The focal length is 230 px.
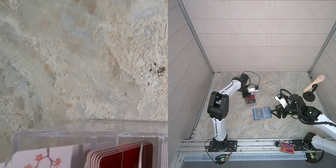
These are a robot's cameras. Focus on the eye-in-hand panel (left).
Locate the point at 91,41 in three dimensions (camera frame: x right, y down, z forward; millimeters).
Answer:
(7, -27, 168)

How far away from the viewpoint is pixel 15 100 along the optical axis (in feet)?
0.576

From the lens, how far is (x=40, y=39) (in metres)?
0.175

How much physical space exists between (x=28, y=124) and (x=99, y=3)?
0.093 meters

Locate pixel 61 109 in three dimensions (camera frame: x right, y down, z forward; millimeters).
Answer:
(-15, 18, 169)

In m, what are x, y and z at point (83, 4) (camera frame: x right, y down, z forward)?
(0.002, -0.049, 0.171)

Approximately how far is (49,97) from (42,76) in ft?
0.047

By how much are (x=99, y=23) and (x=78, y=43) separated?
19 mm

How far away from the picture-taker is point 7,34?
18.0 cm

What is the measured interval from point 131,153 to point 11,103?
0.099 meters

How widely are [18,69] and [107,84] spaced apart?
6.2 cm

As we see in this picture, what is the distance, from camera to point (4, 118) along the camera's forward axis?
176 millimetres

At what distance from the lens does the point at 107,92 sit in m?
0.163

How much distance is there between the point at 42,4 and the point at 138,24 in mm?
66

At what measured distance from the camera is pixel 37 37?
0.176m

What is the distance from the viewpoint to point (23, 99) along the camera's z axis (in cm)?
17.4

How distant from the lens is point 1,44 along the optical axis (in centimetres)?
18.0

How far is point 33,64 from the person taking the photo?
0.574ft
